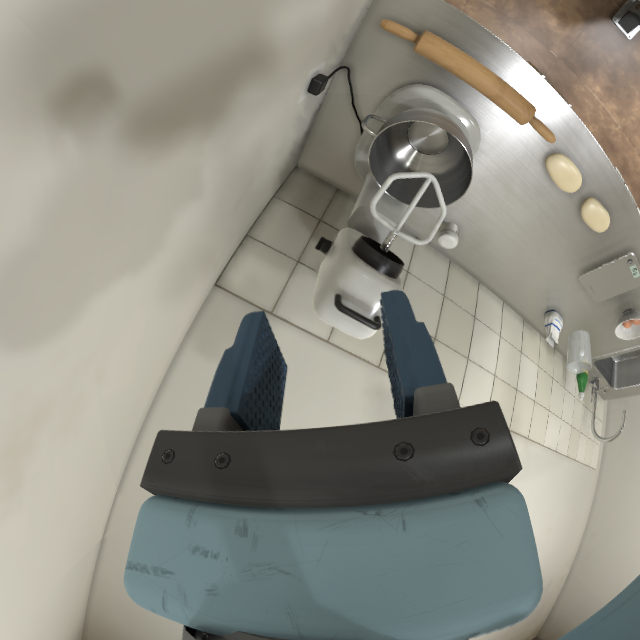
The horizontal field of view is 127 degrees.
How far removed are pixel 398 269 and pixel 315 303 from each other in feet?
0.457

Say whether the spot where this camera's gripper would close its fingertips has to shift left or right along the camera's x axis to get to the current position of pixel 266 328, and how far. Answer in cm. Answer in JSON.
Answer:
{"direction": "left", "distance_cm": 2.7}

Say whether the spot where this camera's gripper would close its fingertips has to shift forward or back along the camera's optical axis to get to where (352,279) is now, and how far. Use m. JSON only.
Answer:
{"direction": "forward", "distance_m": 0.273}

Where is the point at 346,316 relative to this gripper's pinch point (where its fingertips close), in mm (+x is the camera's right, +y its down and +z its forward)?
(35, -12, 300)

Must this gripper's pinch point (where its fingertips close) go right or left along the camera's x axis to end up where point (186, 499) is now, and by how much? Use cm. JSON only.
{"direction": "left", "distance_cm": 3.8}

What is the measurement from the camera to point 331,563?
0.040m

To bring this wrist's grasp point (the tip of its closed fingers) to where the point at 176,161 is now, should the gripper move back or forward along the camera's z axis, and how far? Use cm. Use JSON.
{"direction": "forward", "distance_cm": 7.9}

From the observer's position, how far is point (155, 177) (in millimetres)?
194

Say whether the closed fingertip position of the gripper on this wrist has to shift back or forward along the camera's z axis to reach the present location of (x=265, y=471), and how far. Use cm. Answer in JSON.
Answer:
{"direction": "back", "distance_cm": 7.2}

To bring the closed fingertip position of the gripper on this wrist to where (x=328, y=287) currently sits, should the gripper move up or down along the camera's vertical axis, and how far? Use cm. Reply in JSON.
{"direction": "up", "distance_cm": 5.4}

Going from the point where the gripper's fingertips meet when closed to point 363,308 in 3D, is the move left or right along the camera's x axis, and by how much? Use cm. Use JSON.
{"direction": "right", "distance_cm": 6.0}

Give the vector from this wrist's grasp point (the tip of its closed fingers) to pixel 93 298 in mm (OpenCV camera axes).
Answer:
(-192, -24, 57)

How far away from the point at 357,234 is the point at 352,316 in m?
0.257

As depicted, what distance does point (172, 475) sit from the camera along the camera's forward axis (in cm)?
6.1

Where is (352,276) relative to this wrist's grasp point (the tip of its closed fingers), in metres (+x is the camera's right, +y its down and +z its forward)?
(0.042, -0.068, 0.272)

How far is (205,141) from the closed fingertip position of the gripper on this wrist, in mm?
243

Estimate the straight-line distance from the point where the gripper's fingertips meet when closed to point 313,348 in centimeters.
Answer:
54.1

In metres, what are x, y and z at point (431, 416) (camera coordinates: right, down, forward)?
(0.026, 0.023, 0.061)

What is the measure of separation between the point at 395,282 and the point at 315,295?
0.129 metres

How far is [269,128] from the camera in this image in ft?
1.258
